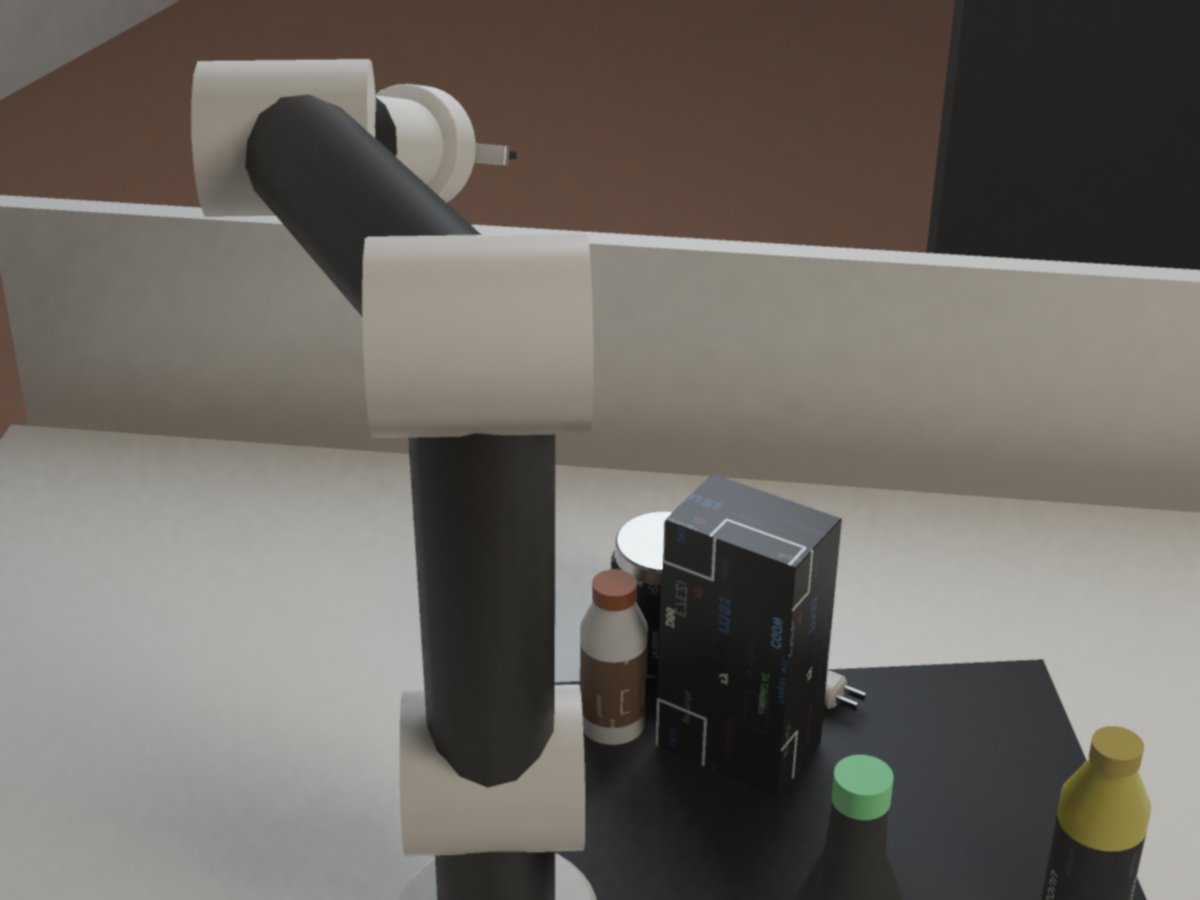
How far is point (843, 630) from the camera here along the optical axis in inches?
57.36

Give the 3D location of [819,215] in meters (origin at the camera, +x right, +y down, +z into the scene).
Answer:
(0.454, -0.485, 3.999)

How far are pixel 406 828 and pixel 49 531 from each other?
0.61 meters

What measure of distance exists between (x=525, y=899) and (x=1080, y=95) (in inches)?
64.60

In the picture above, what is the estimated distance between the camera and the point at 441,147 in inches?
50.49

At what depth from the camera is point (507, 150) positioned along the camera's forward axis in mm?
1300

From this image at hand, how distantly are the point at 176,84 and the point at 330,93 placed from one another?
3579 millimetres

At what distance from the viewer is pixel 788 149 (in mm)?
4272

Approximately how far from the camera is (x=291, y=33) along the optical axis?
4828mm

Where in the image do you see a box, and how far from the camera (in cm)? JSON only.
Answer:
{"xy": [745, 631], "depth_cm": 124.8}

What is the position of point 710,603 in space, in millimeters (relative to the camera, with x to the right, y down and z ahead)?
(72, 99, 1253)

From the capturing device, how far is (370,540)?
5.079 ft

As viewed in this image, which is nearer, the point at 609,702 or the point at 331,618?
the point at 609,702

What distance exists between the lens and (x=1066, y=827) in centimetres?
115.1

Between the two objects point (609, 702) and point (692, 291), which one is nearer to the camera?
point (609, 702)

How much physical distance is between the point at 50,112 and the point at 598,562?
3253mm

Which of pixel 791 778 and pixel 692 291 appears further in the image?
pixel 692 291

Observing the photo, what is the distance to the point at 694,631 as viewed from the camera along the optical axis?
1273 mm
